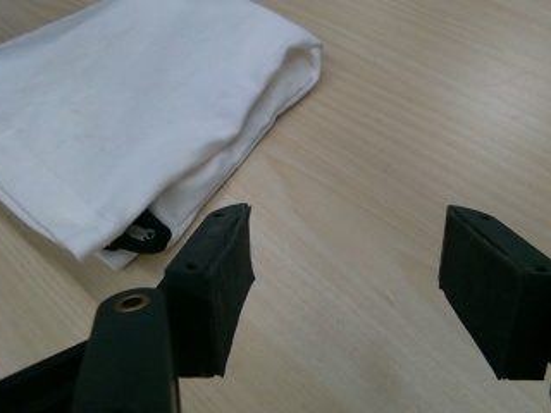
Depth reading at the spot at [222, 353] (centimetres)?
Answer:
Roughly 7.5 centimeters from the viewpoint.
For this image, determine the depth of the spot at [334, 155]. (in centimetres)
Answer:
Roughly 20.1 centimeters from the viewpoint.
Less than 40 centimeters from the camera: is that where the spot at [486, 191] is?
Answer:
Yes.
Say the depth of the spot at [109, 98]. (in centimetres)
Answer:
Roughly 20.5 centimeters.
